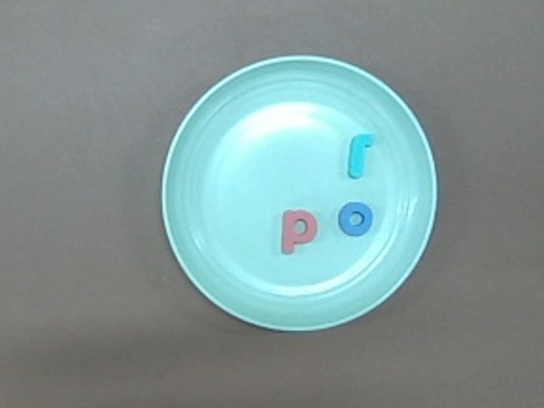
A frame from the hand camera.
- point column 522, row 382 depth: 58.6 cm
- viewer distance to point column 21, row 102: 53.1 cm
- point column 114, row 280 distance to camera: 54.6 cm
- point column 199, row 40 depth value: 54.4 cm
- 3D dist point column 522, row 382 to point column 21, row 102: 43.7 cm
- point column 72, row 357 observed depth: 54.5 cm
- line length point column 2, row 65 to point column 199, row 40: 14.7 cm
